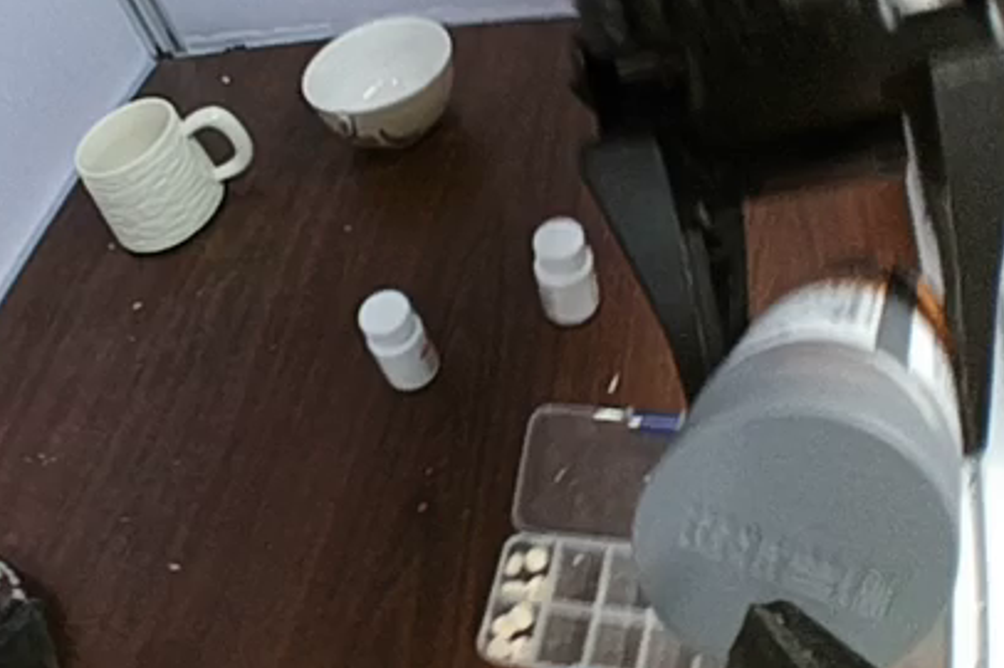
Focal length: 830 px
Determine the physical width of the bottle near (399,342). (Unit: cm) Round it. 3 centimeters
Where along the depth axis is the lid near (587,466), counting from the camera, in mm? 416 millimeters
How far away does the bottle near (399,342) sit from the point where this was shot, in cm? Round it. 46 centimeters
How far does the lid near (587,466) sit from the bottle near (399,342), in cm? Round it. 12 centimeters
